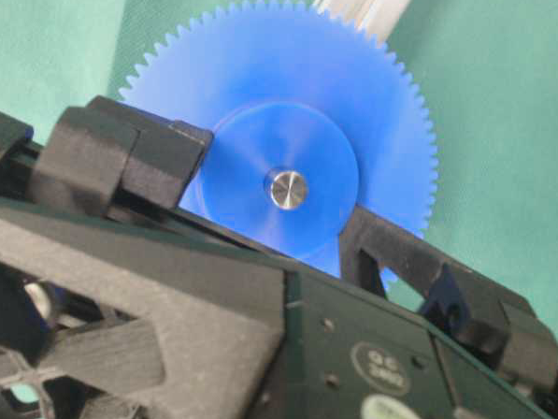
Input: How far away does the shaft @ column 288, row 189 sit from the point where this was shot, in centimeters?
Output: 15.7 centimeters
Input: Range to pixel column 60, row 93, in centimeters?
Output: 25.1 centimeters
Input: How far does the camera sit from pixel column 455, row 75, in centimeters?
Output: 24.1 centimeters
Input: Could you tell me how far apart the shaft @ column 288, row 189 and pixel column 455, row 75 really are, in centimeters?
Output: 11.7 centimeters
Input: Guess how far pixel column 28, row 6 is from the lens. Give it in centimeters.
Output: 24.6 centimeters
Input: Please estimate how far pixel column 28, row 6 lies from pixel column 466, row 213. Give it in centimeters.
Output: 19.7 centimeters
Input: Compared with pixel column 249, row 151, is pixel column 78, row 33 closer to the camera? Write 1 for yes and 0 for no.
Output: 0
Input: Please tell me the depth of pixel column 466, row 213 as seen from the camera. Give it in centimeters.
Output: 25.0 centimeters
